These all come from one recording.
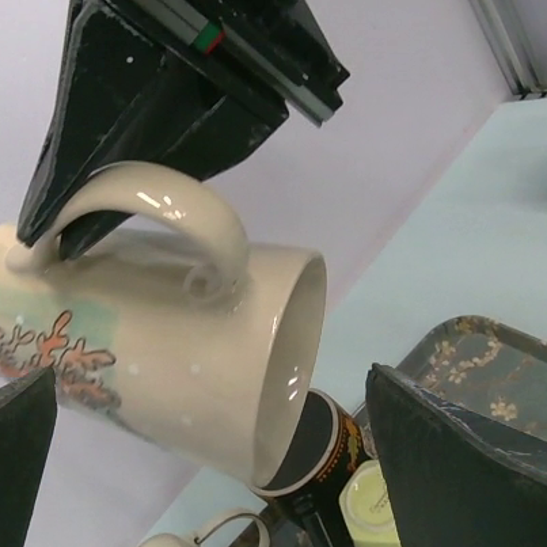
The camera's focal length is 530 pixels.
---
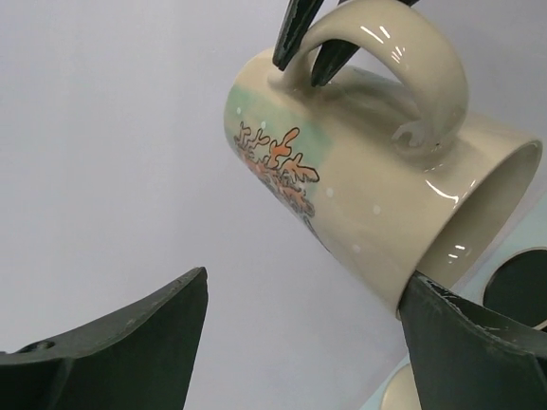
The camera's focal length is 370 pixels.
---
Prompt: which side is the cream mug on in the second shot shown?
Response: right

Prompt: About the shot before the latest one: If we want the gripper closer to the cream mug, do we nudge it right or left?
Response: left

